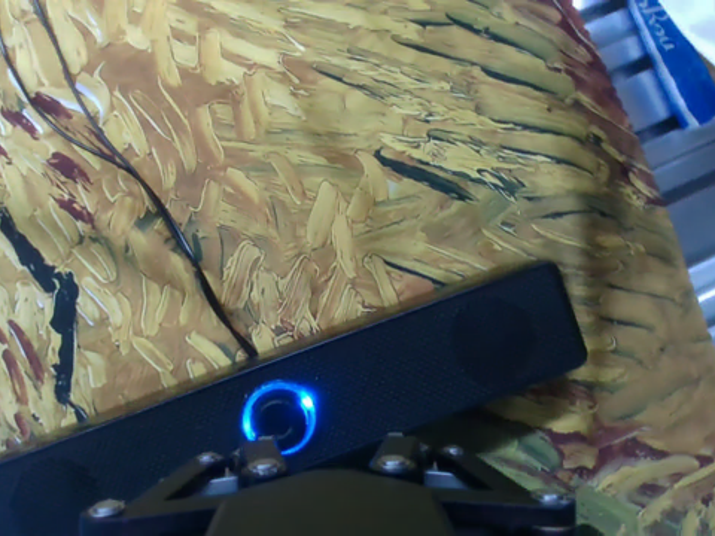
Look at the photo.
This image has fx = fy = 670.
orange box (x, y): Not in this picture.
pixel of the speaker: 458,362
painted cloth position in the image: 352,177
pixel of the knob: 280,414
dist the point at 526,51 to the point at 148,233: 24.2 cm.
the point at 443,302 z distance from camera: 33.7 cm.
